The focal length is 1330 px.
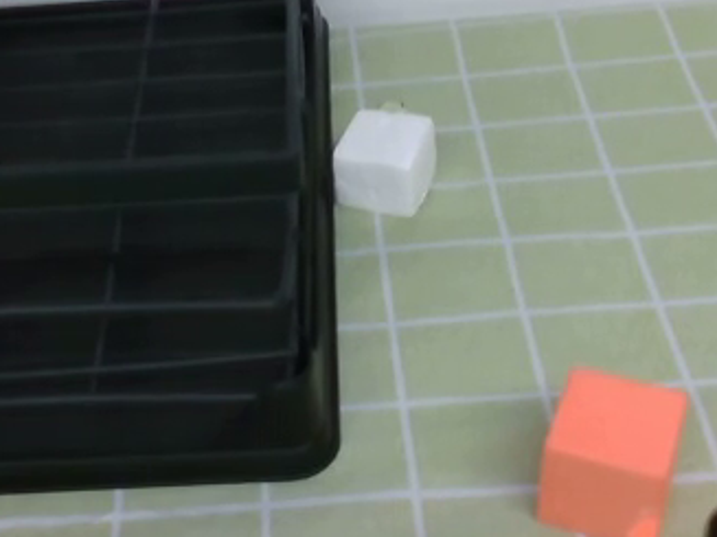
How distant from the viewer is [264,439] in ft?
1.50

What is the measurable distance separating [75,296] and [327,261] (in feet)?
0.34

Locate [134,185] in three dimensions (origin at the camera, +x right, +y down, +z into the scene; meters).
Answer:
(-0.069, -0.026, 0.406)

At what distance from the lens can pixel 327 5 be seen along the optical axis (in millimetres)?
722

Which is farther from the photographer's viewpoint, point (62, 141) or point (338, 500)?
point (62, 141)

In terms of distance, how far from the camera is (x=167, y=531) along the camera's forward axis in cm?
45.1

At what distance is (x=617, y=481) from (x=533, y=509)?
0.04 metres

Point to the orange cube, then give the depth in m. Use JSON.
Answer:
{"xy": [615, 454], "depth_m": 0.417}

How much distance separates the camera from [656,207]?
578 millimetres

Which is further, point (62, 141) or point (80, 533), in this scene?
point (62, 141)

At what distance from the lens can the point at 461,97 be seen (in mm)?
646

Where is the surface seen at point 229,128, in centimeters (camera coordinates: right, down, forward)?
(-6.0, -6.5, 61.3)

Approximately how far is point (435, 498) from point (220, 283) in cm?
13.3

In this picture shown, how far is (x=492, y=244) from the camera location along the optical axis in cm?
56.1

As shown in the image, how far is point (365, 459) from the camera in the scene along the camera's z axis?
0.47m

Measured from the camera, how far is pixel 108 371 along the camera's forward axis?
460mm

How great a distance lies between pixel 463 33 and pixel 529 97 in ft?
0.22

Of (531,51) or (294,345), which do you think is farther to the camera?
(531,51)
